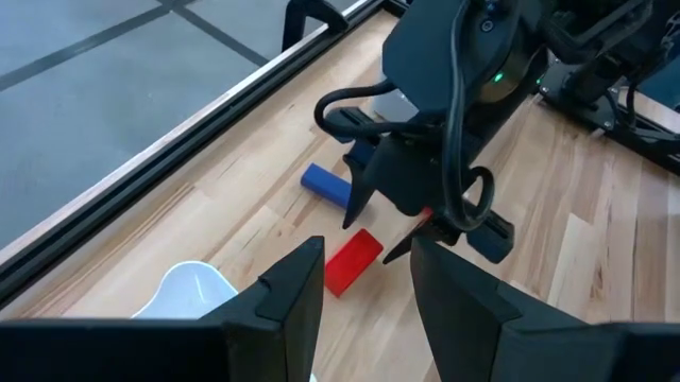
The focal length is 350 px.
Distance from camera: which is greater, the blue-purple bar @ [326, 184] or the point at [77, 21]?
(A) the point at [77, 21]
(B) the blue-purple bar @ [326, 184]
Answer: A
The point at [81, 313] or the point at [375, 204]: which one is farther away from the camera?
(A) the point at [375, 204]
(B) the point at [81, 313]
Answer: A
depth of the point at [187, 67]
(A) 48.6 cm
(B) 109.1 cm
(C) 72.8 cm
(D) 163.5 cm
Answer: D
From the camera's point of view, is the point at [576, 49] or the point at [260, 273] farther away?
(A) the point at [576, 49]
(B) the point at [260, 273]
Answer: B
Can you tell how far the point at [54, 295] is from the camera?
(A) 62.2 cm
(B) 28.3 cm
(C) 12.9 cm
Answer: B
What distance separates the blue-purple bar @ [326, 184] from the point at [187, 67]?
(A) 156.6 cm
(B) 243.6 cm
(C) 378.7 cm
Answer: A
